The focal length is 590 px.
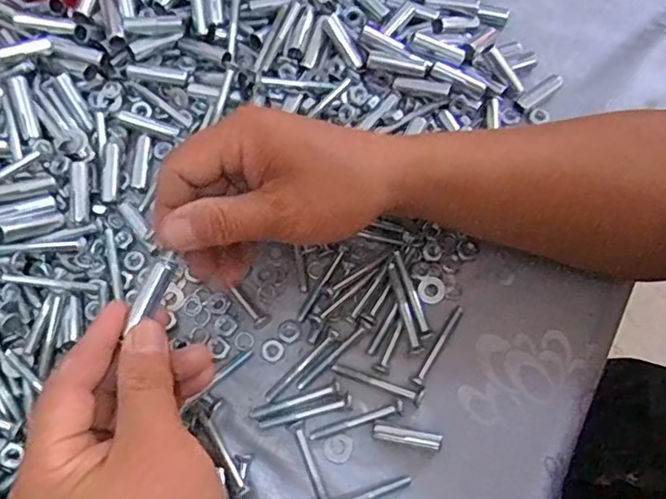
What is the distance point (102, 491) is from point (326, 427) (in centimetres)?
13.4

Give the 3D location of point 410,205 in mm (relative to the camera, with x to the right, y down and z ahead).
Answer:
(43, -24, 322)

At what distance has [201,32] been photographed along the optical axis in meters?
0.419

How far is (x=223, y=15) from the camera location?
0.417 meters

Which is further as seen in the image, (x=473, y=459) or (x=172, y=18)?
(x=172, y=18)

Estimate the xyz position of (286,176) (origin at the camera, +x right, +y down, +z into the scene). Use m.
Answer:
(-0.023, -0.036, 0.293)

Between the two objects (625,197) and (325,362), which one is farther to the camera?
(325,362)

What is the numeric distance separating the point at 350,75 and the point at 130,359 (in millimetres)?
237

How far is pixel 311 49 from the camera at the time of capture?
1.342 ft

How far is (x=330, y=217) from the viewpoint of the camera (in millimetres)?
299

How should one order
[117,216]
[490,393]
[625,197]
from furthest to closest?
[117,216], [490,393], [625,197]

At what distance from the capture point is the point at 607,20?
44.3cm

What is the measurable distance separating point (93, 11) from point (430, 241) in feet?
0.907

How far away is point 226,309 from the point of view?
36.9cm

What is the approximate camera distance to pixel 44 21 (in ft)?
1.294

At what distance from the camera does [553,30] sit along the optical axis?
0.440 metres

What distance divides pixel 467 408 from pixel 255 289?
148 millimetres

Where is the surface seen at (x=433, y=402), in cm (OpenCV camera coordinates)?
(5.9, 9.0, 34.7)

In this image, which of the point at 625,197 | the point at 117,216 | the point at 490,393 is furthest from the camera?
the point at 117,216

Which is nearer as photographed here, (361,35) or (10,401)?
(10,401)

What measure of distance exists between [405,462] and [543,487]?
0.080 m

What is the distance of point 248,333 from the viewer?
14.35 inches

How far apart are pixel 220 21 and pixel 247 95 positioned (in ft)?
0.180
